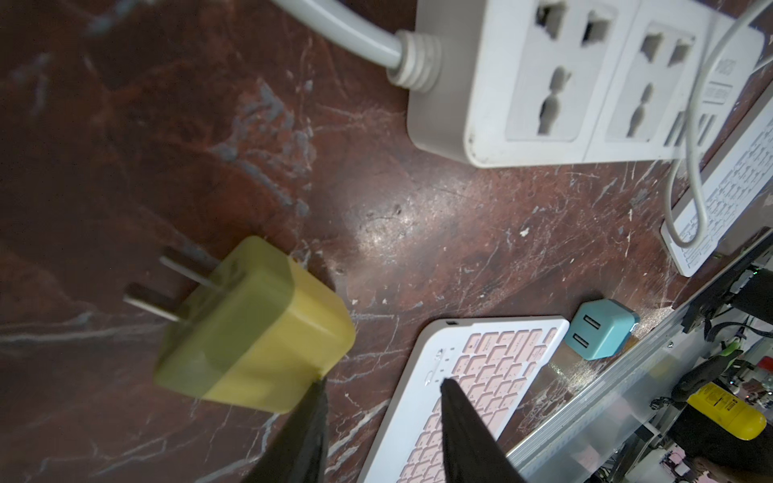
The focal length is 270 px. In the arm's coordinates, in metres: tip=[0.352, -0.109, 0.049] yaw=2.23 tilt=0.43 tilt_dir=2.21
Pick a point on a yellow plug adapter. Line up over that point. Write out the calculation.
Yellow plug adapter: at (255, 330)
Spot straight below the gripper: (351, 321)
Gap right in the picture ≈ -0.035 m
Gap up in the picture ≈ 0.033 m, after correcting for the viewing angle (in raw pixels, the point is below the landing spot)
Picture right, in the arm's axes = (cos(yaw), sin(yaw)) = (cos(2.23), sin(2.23)) = (-0.612, 0.790)
Picture up, in the arm's axes = (-sin(yaw), cos(yaw)) = (-0.790, -0.612)
Move = gap right · picture right + gap up · picture up = -0.035 · (-0.612, 0.790) + 0.033 · (-0.790, -0.612) = (-0.005, -0.048) m
Target = tip + move = (0.352, -0.109) + (-0.005, -0.048) = (0.347, -0.157) m
Length of the move = √((-0.005)² + (-0.048)²) = 0.048 m
Already lined up (within 0.02 m)? 0.048 ≥ 0.02, so no
